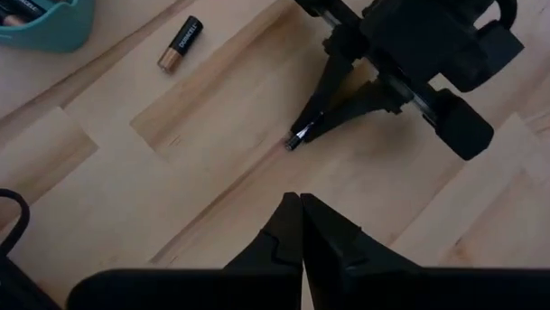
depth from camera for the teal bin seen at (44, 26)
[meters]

0.183 meters.

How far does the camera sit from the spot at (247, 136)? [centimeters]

24.9 centimeters.

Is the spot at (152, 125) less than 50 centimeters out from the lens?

Yes.

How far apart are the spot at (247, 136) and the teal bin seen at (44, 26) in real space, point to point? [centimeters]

15.5 centimeters.

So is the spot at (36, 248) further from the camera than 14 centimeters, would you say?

Yes.

